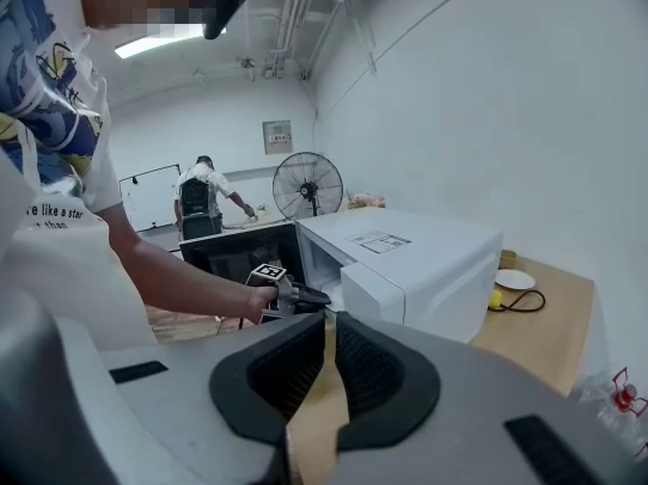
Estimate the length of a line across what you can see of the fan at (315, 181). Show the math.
Physical span ≈ 70.4 cm
Edges: (272, 191), (340, 177)
Apparent span = √((340 - 272)² + (191 - 177)²) = 69 px
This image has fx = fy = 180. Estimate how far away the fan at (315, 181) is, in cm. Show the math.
Depth = focal length × physical span / apparent span = 180 × 70.4 / 69 = 183.7 cm
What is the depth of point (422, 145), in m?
1.04
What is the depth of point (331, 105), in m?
2.13
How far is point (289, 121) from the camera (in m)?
2.67
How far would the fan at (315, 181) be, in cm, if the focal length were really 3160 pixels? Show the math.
Depth = focal length × physical span / apparent span = 3160 × 70.4 / 69 = 3224.1 cm
